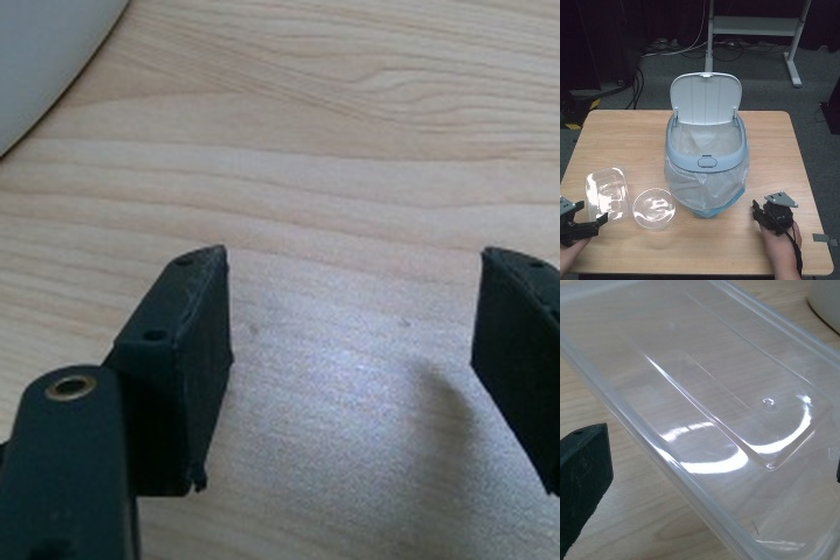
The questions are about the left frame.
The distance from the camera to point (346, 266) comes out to 13.2 centimeters.
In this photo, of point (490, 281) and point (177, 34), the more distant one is point (177, 34).
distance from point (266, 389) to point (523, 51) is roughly 14.4 centimeters
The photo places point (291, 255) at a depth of 13.3 centimeters.
